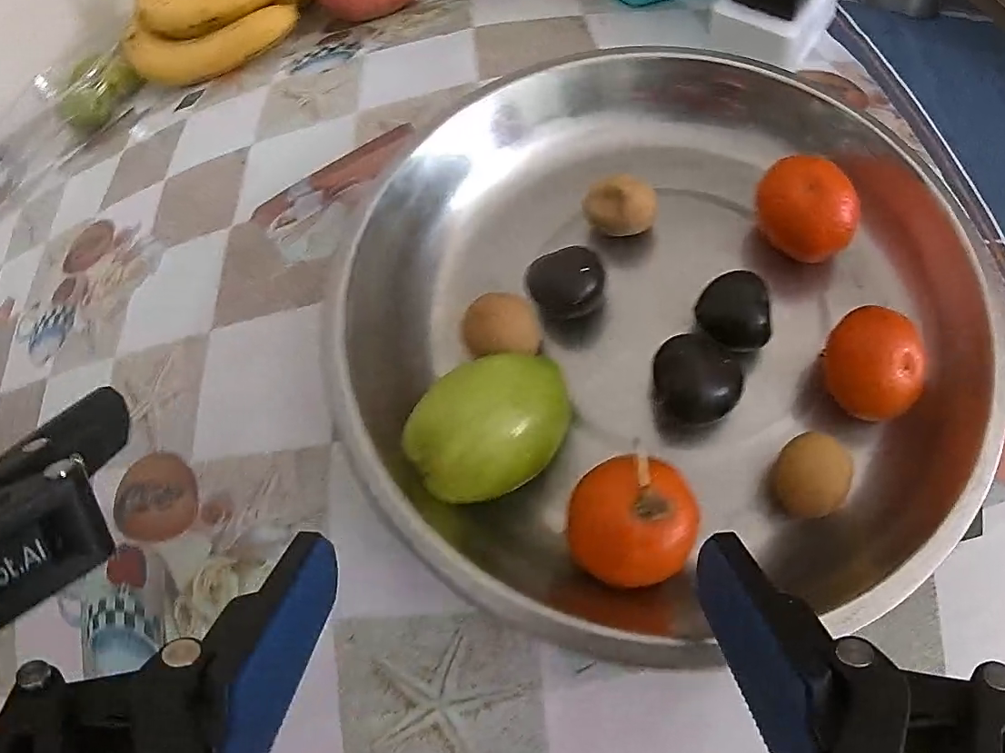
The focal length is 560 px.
Along the camera's viewing axis, the green fruit at pixel x=492, y=421 is 15 cm out.
Along the camera's viewing axis, the round metal tray is 22 cm out.
Edge to edge, the green fruit at pixel x=492, y=421 spans 5 cm.
